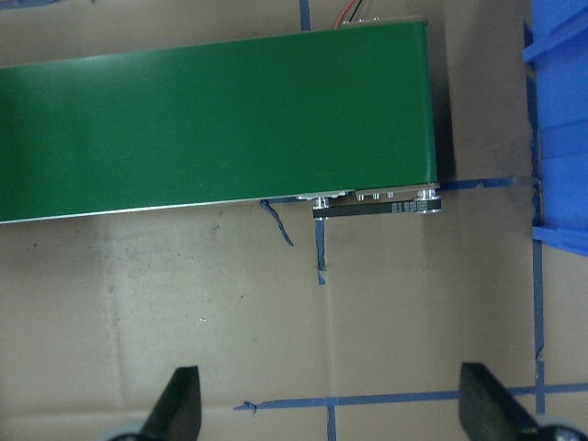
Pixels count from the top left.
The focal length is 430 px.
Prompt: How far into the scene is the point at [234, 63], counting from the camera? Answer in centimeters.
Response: Close to 40.3 centimeters.

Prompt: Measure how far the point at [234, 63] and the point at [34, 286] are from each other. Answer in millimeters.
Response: Best guess: 350 millimeters.

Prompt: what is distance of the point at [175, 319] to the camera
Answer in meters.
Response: Maybe 0.497 meters.

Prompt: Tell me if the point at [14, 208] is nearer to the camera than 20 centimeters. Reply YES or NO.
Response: NO.

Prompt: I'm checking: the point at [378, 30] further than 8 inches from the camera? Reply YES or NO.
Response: YES.

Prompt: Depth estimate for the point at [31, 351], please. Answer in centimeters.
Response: About 50.6 centimeters.

